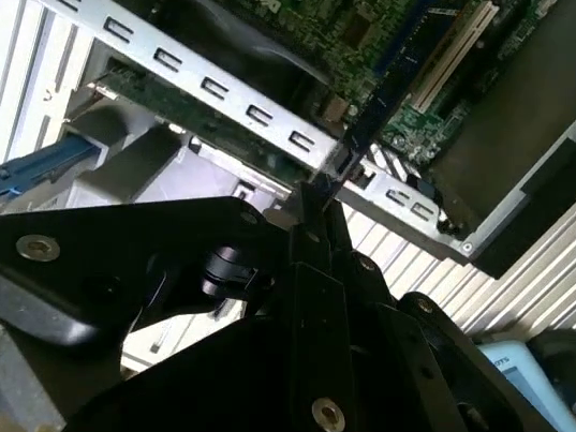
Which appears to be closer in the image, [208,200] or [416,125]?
[208,200]

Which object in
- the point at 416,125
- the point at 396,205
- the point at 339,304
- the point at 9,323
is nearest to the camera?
the point at 9,323

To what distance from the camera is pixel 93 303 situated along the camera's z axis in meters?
0.068

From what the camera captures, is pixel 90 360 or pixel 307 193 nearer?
pixel 90 360

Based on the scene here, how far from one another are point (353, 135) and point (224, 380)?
0.350ft

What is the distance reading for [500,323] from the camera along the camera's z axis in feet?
1.443

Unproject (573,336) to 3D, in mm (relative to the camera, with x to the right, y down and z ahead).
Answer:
(313, 132, 449)

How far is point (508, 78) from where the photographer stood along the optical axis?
31.3 centimetres

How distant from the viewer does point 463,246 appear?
0.220 metres

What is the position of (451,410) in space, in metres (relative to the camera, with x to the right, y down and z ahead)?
(0.028, 0.034, 0.072)

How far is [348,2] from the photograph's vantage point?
309mm

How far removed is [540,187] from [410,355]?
162 millimetres

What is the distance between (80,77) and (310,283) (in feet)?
1.112

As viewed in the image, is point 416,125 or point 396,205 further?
point 416,125

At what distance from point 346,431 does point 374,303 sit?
0.131ft

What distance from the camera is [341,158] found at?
0.155m

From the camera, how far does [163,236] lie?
0.090 metres

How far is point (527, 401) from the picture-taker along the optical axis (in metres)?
0.089

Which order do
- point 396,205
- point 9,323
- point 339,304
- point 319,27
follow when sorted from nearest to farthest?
point 9,323 → point 339,304 → point 396,205 → point 319,27

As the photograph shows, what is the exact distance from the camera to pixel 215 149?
292mm

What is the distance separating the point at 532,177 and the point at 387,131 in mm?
158

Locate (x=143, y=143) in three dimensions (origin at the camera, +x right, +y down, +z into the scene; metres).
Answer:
(-0.112, -0.056, 0.332)
